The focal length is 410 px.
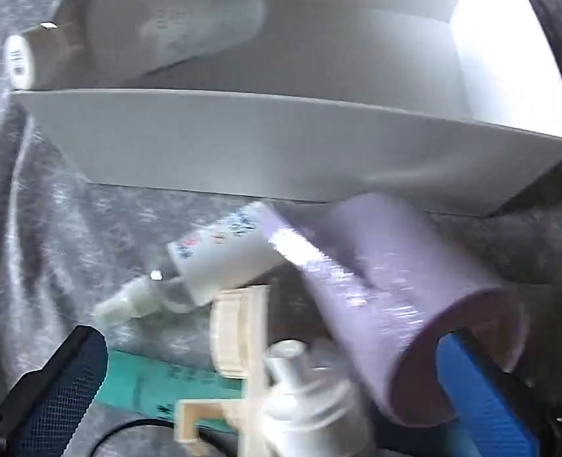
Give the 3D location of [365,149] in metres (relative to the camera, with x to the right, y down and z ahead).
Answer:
(0.042, -0.038, 0.193)

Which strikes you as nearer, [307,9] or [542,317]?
[542,317]

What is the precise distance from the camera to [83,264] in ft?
0.81

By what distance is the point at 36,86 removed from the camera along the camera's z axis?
154 millimetres

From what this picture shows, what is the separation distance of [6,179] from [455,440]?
349 millimetres

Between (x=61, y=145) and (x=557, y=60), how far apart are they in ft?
1.49

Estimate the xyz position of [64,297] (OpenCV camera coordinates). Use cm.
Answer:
(-14.2, 4.7, 23.8)

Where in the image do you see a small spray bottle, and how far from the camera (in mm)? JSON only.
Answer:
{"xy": [208, 264], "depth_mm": 219}

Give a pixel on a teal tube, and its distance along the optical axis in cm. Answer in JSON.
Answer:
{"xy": [168, 385], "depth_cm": 20.1}

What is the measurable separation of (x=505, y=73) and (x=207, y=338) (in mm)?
267

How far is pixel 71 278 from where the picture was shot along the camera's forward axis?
0.797 feet

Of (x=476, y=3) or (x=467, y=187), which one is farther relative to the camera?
(x=476, y=3)

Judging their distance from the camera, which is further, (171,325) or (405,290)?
(171,325)

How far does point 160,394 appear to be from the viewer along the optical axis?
19.9 cm

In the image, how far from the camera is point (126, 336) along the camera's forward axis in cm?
23.4

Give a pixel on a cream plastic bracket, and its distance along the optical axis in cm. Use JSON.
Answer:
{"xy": [234, 408], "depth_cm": 17.9}

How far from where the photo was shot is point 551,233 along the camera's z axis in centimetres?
26.8

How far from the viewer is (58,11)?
170 millimetres

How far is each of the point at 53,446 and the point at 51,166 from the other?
243 mm

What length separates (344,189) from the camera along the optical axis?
242 millimetres
